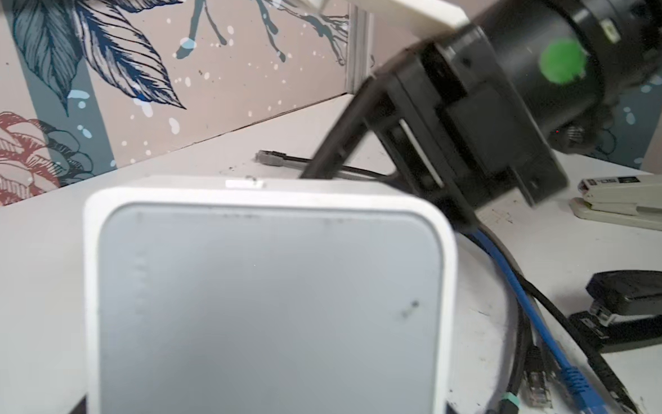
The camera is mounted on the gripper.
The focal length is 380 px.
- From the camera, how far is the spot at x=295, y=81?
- I'd estimate 79.0 cm.
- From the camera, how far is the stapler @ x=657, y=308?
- I'd estimate 31.3 cm.
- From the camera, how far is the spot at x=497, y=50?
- I'd estimate 15.9 cm.
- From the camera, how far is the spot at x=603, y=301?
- I'd estimate 31.6 cm.
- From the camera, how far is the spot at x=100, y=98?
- I'd estimate 51.6 cm.
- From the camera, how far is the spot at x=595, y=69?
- I'd estimate 15.8 cm.
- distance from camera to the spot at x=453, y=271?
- 7.6 cm, roughly.
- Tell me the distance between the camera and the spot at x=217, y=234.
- Around 6.7 cm.
